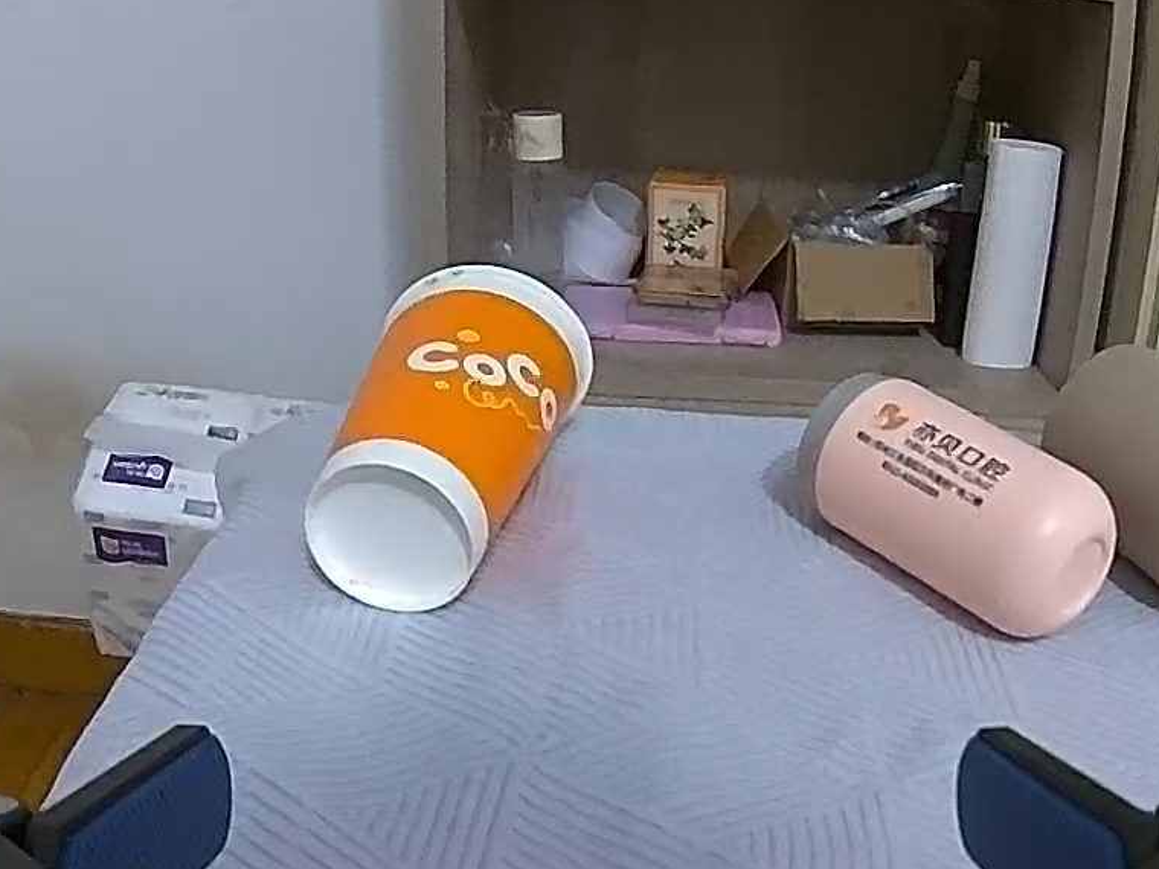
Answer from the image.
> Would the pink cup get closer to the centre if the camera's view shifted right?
yes
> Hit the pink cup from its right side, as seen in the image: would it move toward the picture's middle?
yes
